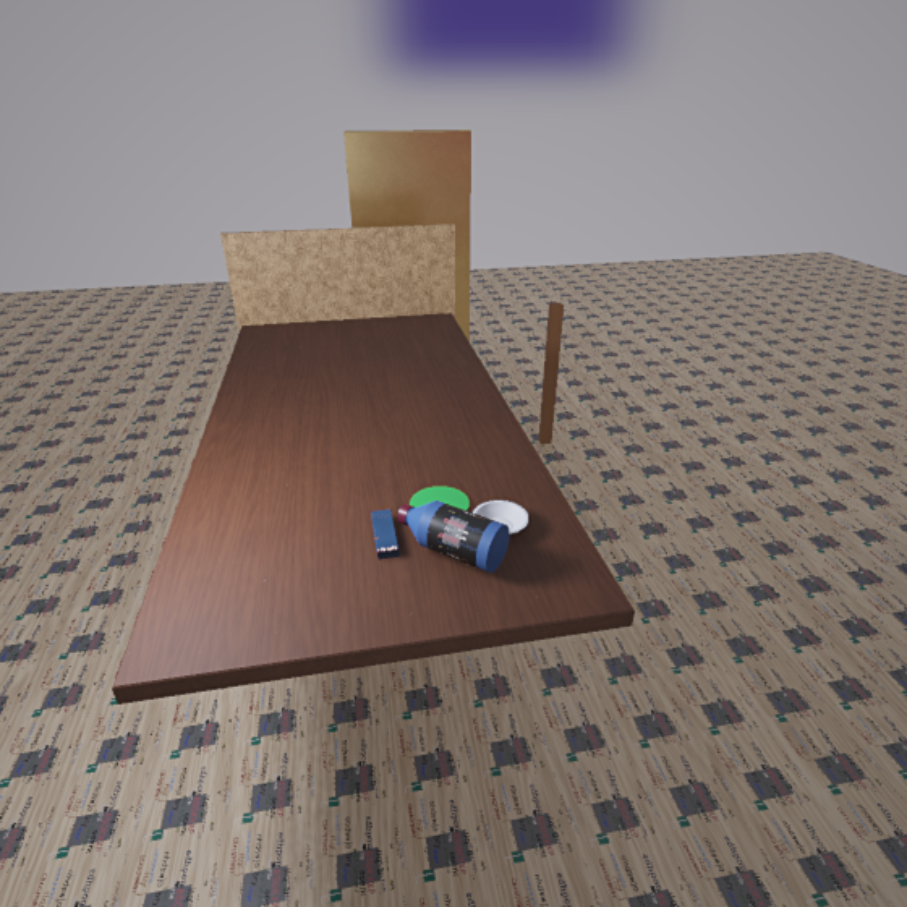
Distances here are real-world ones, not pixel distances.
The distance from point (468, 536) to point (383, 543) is 5.3 inches.
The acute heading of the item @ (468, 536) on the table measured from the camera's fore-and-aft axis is 59°.
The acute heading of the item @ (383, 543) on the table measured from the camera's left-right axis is 78°.
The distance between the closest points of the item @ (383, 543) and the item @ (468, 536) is 0.5 inches.
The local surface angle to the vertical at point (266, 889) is 90°.
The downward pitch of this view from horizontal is 30°.
